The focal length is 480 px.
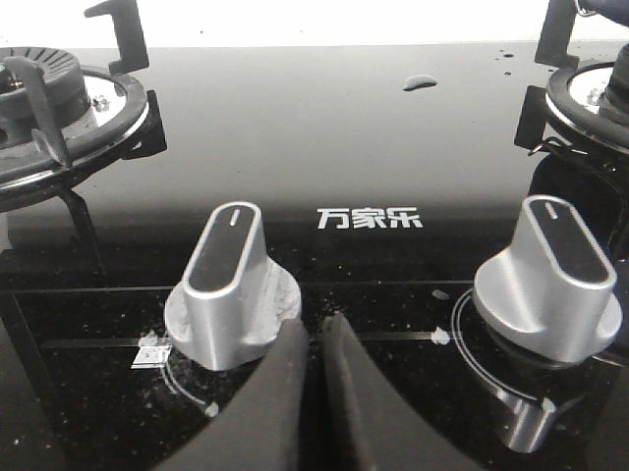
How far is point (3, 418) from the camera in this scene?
0.486 ft

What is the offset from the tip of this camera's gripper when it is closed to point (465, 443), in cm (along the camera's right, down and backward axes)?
(4.3, 3.1, -2.1)

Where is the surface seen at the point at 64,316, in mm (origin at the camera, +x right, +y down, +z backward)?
(-94, 38, -182)

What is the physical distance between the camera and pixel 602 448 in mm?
135

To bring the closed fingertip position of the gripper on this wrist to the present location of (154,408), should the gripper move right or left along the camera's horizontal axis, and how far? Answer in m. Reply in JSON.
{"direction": "left", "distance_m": 0.049}

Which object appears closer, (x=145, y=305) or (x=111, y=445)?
(x=111, y=445)

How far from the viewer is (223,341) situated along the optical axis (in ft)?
0.460

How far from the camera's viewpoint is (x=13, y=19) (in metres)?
0.519

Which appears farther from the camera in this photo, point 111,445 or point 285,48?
point 285,48

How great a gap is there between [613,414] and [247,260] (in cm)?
11.7

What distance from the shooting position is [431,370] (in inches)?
6.21

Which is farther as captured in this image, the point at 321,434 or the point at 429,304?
the point at 429,304

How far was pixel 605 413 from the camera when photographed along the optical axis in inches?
5.66

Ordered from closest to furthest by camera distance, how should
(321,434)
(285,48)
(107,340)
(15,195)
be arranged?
1. (321,434)
2. (107,340)
3. (15,195)
4. (285,48)

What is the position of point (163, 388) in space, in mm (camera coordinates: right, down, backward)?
(-48, 55, -155)

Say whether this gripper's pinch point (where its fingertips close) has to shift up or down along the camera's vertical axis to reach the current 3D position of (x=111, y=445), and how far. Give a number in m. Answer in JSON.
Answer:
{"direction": "down", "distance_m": 0.033}

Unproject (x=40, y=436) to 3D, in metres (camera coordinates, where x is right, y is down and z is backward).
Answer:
(-0.080, 0.065, -0.143)

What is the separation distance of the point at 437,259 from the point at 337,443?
0.134 m

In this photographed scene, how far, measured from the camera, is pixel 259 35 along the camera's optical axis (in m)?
0.525

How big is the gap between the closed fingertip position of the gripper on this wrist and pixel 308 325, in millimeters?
59

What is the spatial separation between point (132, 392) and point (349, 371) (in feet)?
0.318

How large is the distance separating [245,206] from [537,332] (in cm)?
9.8

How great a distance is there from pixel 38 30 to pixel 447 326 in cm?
54.0

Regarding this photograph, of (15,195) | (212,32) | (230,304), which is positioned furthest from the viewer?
(212,32)

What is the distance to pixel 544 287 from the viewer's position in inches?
5.38

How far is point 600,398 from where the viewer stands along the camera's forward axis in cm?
14.8

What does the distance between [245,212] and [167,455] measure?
74 mm
